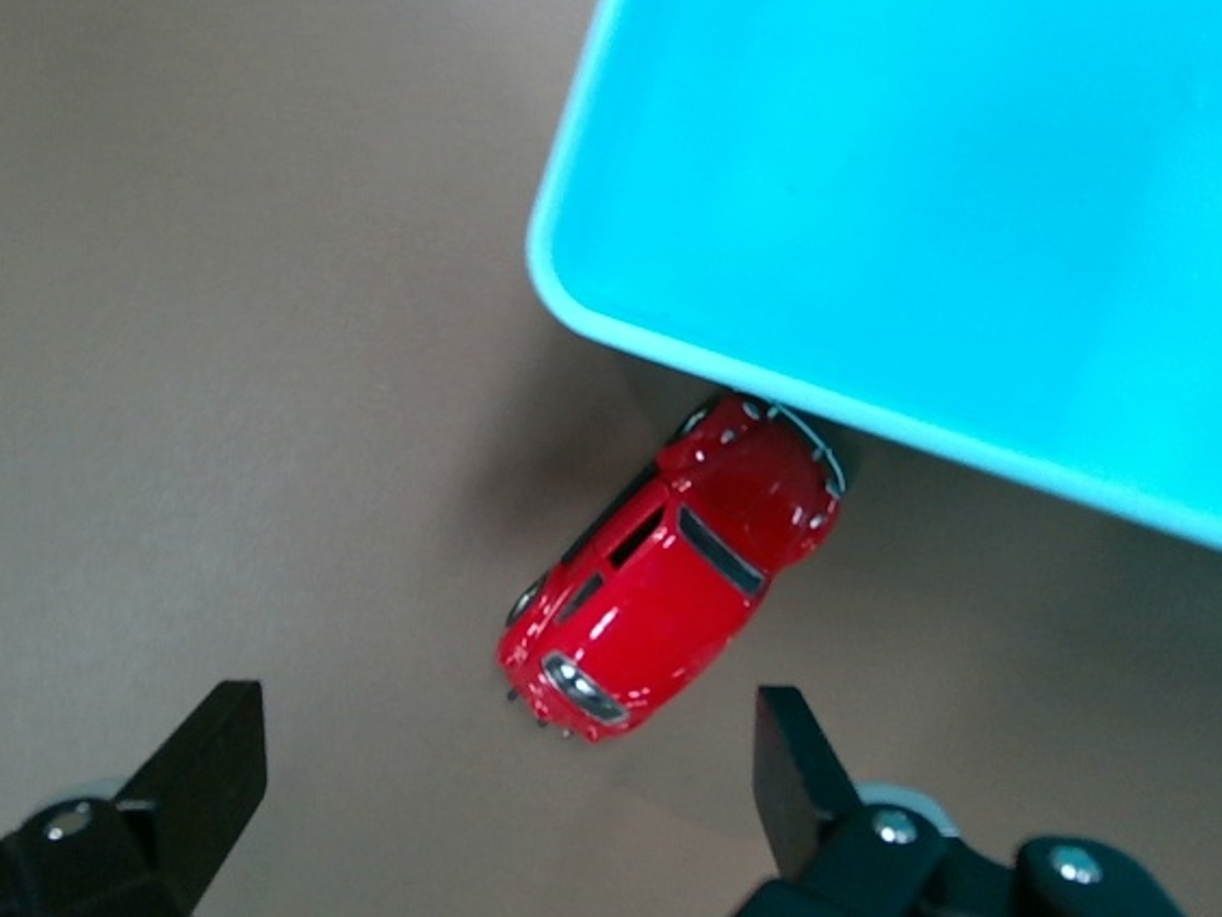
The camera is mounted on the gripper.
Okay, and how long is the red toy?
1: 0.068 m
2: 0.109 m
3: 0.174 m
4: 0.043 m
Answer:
2
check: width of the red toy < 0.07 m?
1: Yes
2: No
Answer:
1
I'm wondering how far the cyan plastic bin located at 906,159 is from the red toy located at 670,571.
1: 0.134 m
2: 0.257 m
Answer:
1
